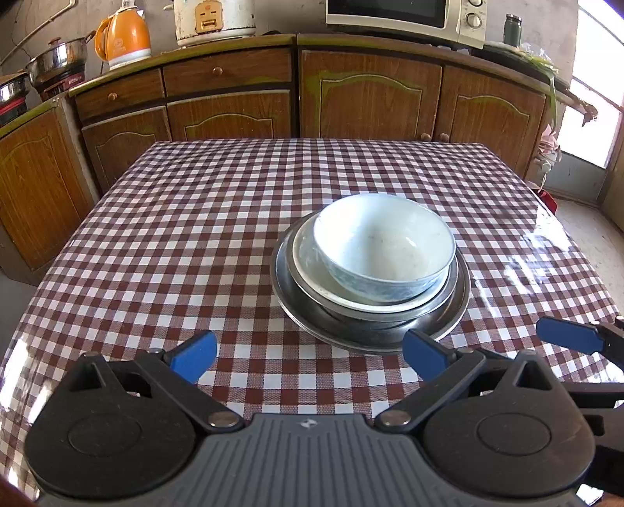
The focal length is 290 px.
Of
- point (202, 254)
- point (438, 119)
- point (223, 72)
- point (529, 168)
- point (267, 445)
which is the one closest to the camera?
point (267, 445)

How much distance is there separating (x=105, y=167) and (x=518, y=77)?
1.295 metres

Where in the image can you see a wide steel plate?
(455, 311)

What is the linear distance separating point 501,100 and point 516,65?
6.37 inches

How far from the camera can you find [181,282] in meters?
0.312

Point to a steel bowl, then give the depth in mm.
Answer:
[389,313], 218 mm

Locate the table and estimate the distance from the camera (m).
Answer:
(195, 218), 0.397 m

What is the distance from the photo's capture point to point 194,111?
0.663 meters

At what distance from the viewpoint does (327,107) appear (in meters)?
0.666

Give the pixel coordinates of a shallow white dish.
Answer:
(308, 253)

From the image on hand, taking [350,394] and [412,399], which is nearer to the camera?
[412,399]

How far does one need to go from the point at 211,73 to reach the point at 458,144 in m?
0.681

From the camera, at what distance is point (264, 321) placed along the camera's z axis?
27.9 centimetres

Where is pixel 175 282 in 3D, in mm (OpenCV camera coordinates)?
(-156, 19, 312)

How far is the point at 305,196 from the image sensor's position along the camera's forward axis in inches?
17.22

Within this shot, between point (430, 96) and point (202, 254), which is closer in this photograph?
point (202, 254)

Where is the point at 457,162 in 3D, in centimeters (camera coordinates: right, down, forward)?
(33.8, -23.7, 57.6)

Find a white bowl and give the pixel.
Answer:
(383, 249)

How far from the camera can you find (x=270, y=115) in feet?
2.260

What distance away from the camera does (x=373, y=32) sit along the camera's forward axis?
1.962ft

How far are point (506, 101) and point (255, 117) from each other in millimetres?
723

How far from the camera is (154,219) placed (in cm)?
39.5
